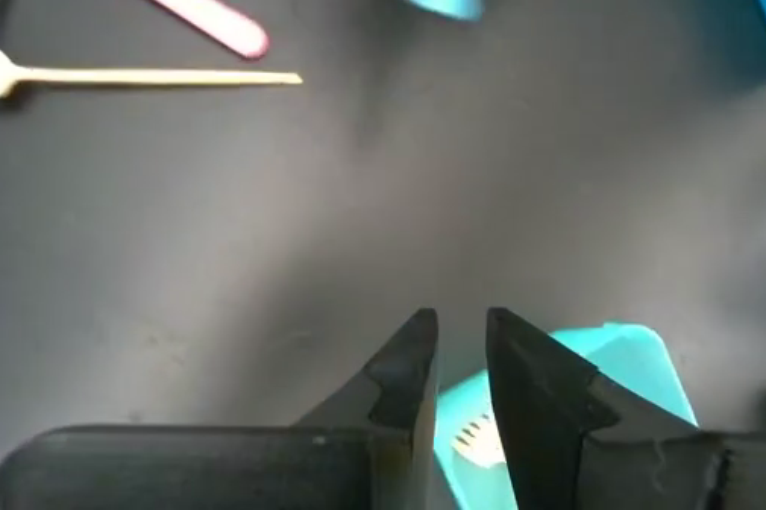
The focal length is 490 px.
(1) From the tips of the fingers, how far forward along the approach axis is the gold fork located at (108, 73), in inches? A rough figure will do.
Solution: approximately 7 in
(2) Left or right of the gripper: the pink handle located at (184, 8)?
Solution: left
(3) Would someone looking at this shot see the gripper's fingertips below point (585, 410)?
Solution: no
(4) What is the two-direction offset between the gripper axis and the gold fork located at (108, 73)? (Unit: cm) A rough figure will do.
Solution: 17 cm left, 5 cm up
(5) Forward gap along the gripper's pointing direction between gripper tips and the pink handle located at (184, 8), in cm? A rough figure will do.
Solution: approximately 19 cm
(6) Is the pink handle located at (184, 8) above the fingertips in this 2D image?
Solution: yes
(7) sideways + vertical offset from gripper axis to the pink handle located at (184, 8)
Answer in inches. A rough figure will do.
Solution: 5 in left, 3 in up
